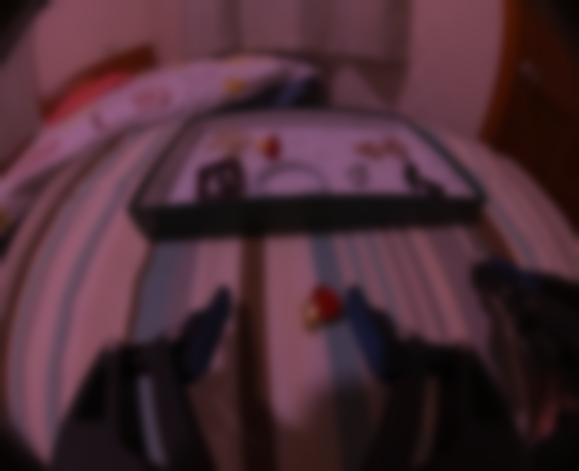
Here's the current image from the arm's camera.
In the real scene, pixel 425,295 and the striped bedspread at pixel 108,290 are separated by 23.7 cm, point to point.
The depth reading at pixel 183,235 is 16.1 cm.
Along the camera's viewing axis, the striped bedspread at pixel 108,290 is 12.7 cm out.
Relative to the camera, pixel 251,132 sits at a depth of 29.2 cm.
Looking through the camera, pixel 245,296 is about 13.3 cm away.
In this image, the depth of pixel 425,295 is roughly 13.1 cm.
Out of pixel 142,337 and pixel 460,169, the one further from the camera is pixel 460,169.
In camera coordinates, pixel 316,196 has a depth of 14.2 cm.
